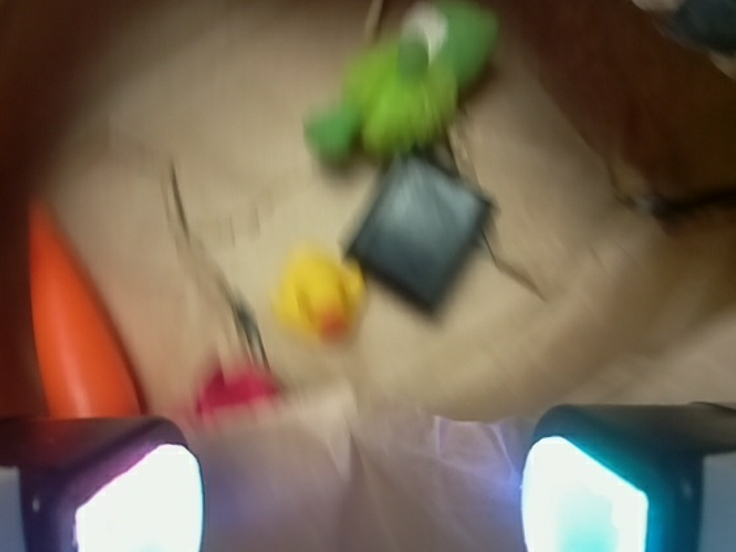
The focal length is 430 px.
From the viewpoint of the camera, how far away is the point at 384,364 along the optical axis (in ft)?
0.56

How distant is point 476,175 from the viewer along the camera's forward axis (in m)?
0.18

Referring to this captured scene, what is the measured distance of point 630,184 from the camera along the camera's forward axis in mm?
170

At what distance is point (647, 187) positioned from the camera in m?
0.17

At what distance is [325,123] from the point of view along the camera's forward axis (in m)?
0.16

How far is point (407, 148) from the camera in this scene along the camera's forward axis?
0.16 metres

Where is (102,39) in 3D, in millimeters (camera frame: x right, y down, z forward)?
(-107, -96, 163)

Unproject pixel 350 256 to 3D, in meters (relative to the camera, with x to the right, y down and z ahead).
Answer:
(-0.007, -0.007, 0.163)

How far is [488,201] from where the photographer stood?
6.40 inches

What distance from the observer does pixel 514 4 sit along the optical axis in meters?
0.18

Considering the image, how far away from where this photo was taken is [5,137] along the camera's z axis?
15.7cm
